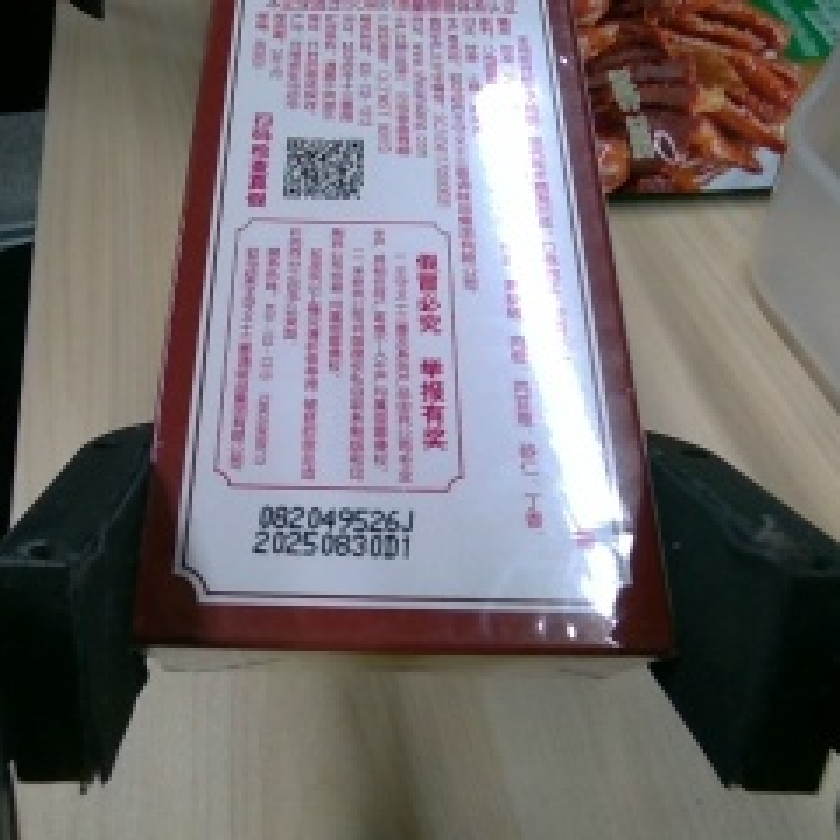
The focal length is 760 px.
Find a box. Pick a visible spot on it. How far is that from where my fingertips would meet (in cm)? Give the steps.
Where the fingertips would meet: pixel (374, 464), depth ≈ 11.2 cm
Box: pixel (400, 498), depth ≈ 7.6 cm
Forward = object depth − fingertip depth = 7.6 − 11.2 = -3.6 cm
Right of the fingertips ≈ 0.0 cm
Down from the fingertips ≈ 0.1 cm
Straight-line distance = √(forward² + right² + down²) = √((-3.6)² + 0.0² + 0.1²) = 3.6 cm
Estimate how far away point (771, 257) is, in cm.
20.3
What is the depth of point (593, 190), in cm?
9.4
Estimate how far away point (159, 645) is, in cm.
7.2
